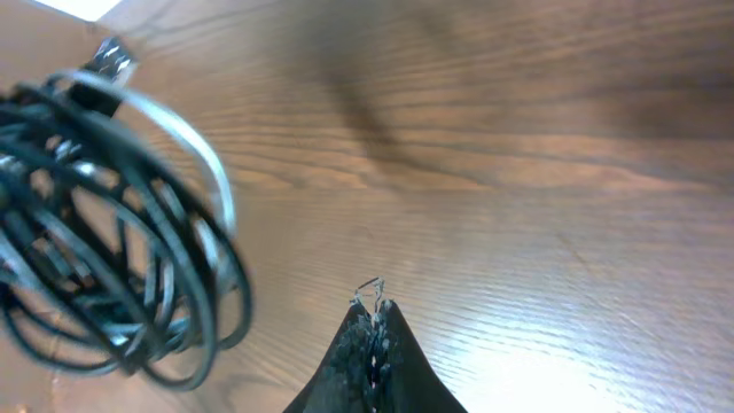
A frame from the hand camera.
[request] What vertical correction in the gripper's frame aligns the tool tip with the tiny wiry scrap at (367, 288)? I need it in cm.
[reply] Down 10.8 cm.
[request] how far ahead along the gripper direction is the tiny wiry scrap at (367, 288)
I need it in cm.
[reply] 16.5 cm.
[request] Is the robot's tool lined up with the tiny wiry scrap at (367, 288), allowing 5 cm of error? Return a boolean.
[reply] False
